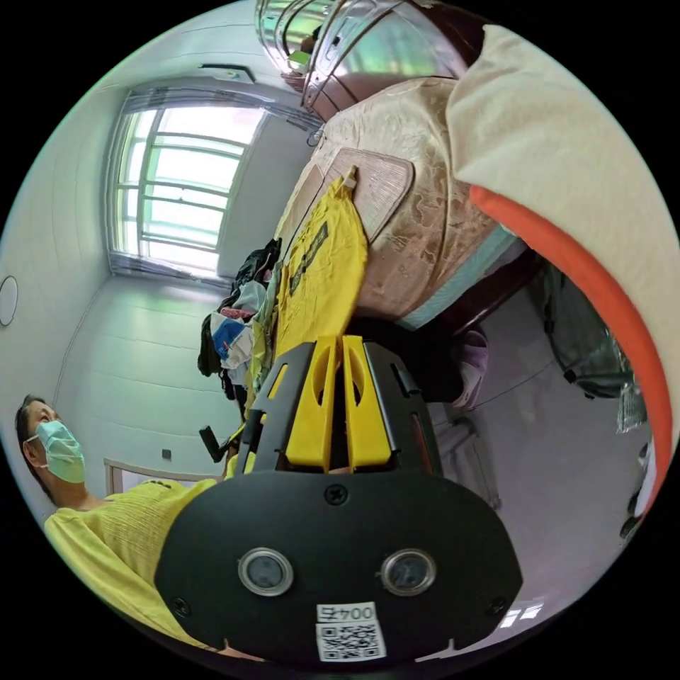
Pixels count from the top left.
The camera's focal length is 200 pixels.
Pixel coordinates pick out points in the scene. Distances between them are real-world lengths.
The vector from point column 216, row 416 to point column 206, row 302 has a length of 207 cm.
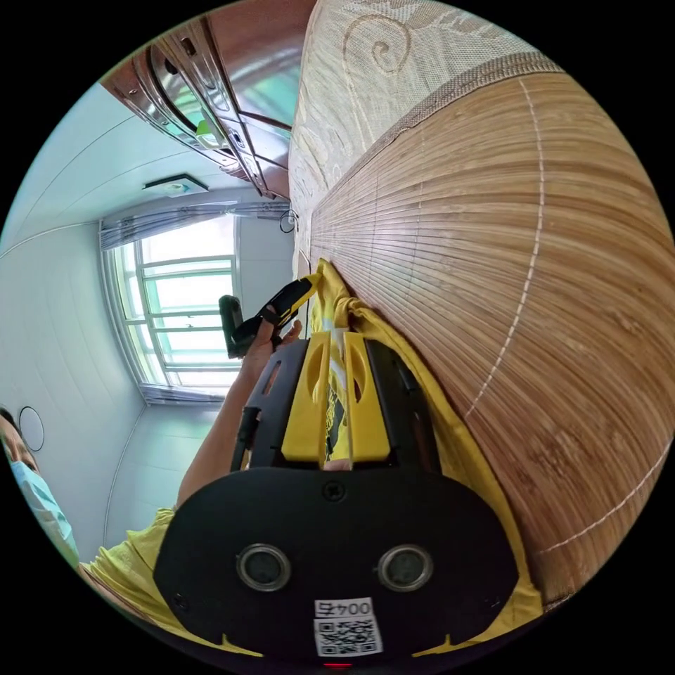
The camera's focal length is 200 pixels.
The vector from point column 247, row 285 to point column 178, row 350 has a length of 178 cm.
